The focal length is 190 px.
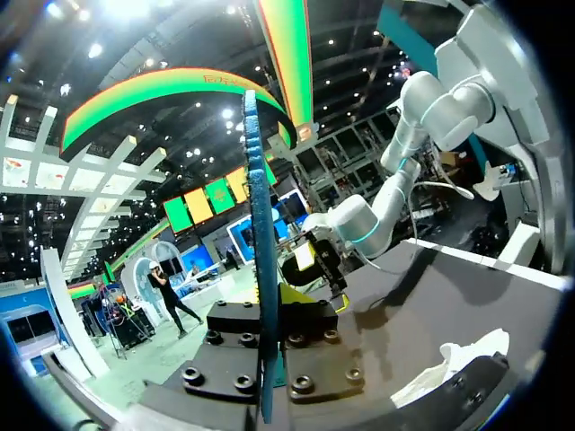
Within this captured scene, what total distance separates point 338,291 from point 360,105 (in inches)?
317.85

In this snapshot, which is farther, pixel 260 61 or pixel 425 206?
pixel 260 61

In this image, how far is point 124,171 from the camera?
3.988m

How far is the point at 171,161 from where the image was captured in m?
5.452

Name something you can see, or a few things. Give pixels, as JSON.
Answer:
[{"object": "shoe", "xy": [448, 363]}, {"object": "insole", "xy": [259, 260]}]

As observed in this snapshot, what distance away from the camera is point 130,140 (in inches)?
134.67

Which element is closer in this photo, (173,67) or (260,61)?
(173,67)

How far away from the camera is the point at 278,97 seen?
505.1cm

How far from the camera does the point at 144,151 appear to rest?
4344 mm

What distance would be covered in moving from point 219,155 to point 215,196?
64.63 inches

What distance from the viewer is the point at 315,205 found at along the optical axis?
7.954ft

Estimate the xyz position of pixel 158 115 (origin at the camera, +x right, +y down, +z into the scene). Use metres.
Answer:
(-3.081, -2.501, 3.557)

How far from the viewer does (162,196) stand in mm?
6798

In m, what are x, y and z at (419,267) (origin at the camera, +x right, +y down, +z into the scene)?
(0.533, 0.202, 0.574)

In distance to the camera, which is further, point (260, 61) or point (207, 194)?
point (207, 194)

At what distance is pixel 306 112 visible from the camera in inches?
214.53

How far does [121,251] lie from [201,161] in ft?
19.529

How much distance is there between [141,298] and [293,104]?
295.54 inches
